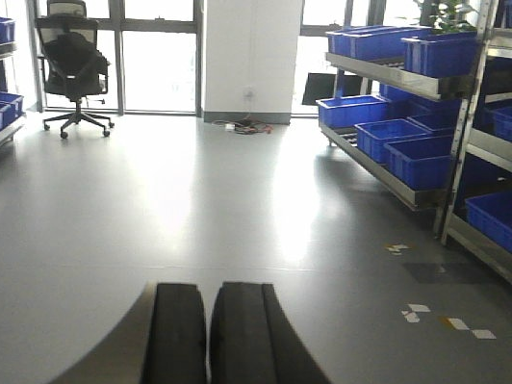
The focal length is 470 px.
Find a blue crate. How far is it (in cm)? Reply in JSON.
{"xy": [375, 137], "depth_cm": 284.0}
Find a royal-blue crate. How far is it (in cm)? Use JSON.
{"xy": [489, 212], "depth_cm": 205.5}
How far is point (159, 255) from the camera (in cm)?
213.5
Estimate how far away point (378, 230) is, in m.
2.473
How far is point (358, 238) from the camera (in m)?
2.377
